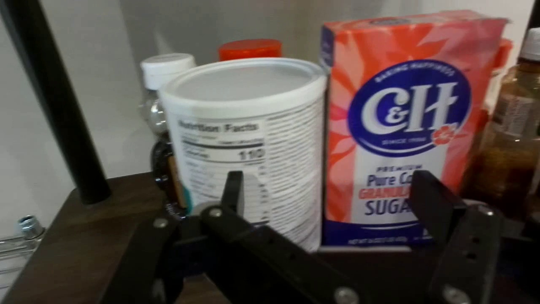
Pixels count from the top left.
How far is the white-capped bottle @ [167, 69] from where the picture was taken?
About 22 centimeters
quick q: the white canister @ [253, 160] under 10 centimeters from the cam? True or false?
False
Pick the nearer of the red cap @ [249, 49] and the spot at [67, 128].
The red cap @ [249, 49]
What's the as-the-crow-flies distance from the red cap @ [249, 49] to the white-capped bottle @ [167, 69]?
About 7 centimeters
How far does the spot at [464, 70] lie from the point of view of this shot?
About 18 centimeters
Give the depth of the spot at [42, 201] relative to the camera.
About 48 centimeters
Measure how far the white canister @ [253, 160] and the spot at [67, 128] are from each other.
About 22 centimeters
Estimate depth: the spot at [62, 147].
About 30 centimeters
